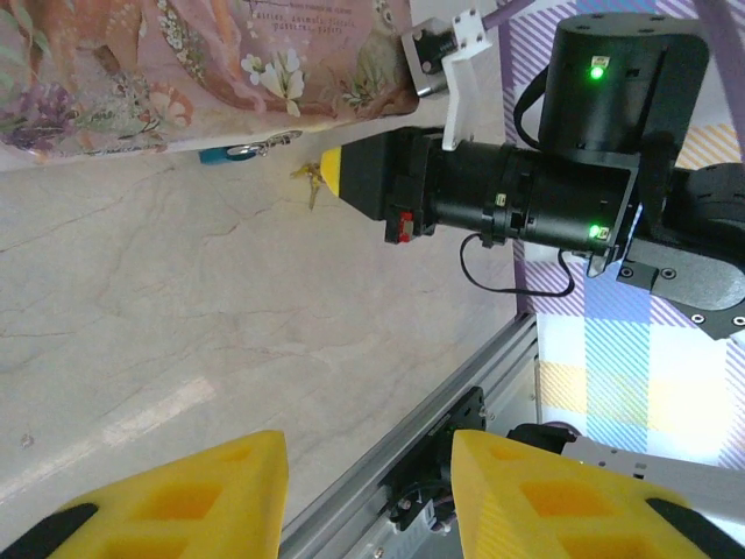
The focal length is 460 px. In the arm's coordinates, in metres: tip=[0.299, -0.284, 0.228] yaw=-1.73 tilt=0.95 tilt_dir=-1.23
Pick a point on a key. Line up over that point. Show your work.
Key: pixel (311, 181)
Where the gripper would land: (38, 340)
Offset right in the image ≈ 0.183 m
Offset up in the image ≈ 0.099 m
Image right, in the arm's axes = (cos(yaw), sin(yaw)) = (cos(-1.73), sin(-1.73)) = (-0.159, -0.987)
Image up, in the arm's axes = (-sin(yaw), cos(yaw)) = (0.987, -0.159)
Move = offset right * image right + offset up * image up = 0.183 * (-0.159, -0.987) + 0.099 * (0.987, -0.159) = (0.069, -0.196) m
New position = tip + move = (0.299, -0.284) + (0.069, -0.196) = (0.368, -0.480) m
Length of the move = sqrt(0.069^2 + (-0.196)^2) = 0.208 m
Already lined up (within 0.02 m)? 0.208 >= 0.02, so no
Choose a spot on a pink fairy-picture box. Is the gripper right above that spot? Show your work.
Pink fairy-picture box: pixel (175, 71)
Where the gripper would land: (38, 340)
Offset right in the image ≈ 0.026 m
Offset up in the image ≈ 0.115 m
Image right, in the arm's axes = (cos(yaw), sin(yaw)) = (cos(-1.73), sin(-1.73)) = (-0.159, -0.987)
Image up, in the arm's axes = (-sin(yaw), cos(yaw)) = (0.987, -0.159)
Move = offset right * image right + offset up * image up = 0.026 * (-0.159, -0.987) + 0.115 * (0.987, -0.159) = (0.109, -0.044) m
New position = tip + move = (0.299, -0.284) + (0.109, -0.044) = (0.408, -0.328) m
Length of the move = sqrt(0.109^2 + (-0.044)^2) = 0.118 m
Lined up (within 0.02 m)? 0.118 >= 0.02, so no
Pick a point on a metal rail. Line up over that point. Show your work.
Metal rail: pixel (408, 436)
Where the gripper would land: (38, 340)
Offset right in the image ≈ 0.322 m
Offset up in the image ≈ -0.149 m
Image right, in the arm's axes = (cos(yaw), sin(yaw)) = (cos(-1.73), sin(-1.73)) = (-0.159, -0.987)
Image up, in the arm's axes = (-sin(yaw), cos(yaw)) = (0.987, -0.159)
Move = offset right * image right + offset up * image up = 0.322 * (-0.159, -0.987) + (-0.149) * (0.987, -0.159) = (-0.198, -0.294) m
New position = tip + move = (0.299, -0.284) + (-0.198, -0.294) = (0.101, -0.578) m
Length of the move = sqrt((-0.198)^2 + (-0.294)^2) = 0.354 m
Already lined up (within 0.02 m)? 0.354 >= 0.02, so no
